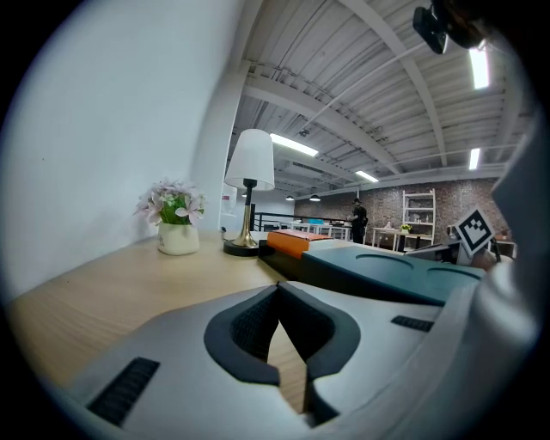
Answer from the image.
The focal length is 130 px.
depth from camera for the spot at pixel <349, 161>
3.73 metres
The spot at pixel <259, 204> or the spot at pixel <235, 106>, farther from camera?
the spot at pixel <259, 204>
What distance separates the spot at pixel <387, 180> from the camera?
3.89 metres
